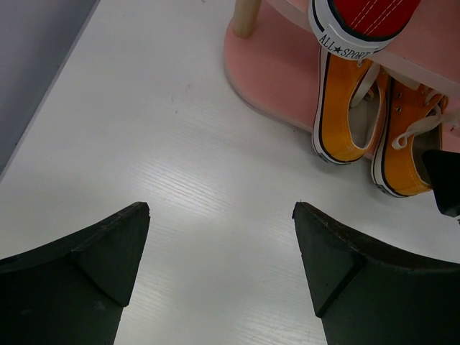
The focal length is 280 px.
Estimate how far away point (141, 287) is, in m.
0.34
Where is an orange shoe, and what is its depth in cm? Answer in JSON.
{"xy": [412, 131], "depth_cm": 30.7}
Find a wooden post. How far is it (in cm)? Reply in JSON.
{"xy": [243, 17], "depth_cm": 33.8}
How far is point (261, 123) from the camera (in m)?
0.39
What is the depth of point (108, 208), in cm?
35.0
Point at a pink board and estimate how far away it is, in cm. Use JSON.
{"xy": [270, 66], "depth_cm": 37.2}
